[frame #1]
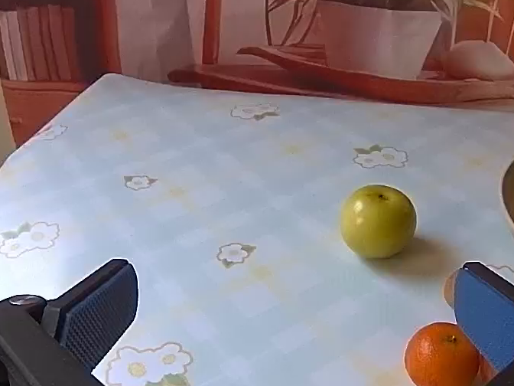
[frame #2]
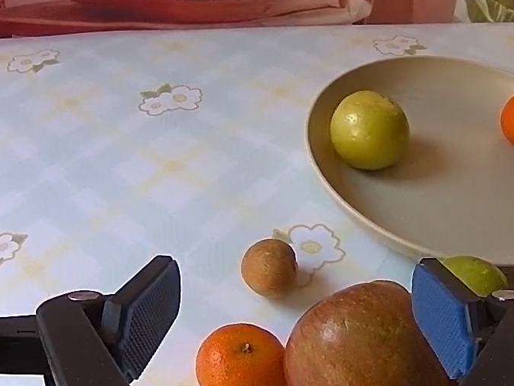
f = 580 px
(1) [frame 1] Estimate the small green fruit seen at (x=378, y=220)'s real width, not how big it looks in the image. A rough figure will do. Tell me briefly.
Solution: Just about 2 inches.
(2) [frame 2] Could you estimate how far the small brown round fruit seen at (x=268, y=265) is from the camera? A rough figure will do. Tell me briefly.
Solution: I'd say 10 inches.
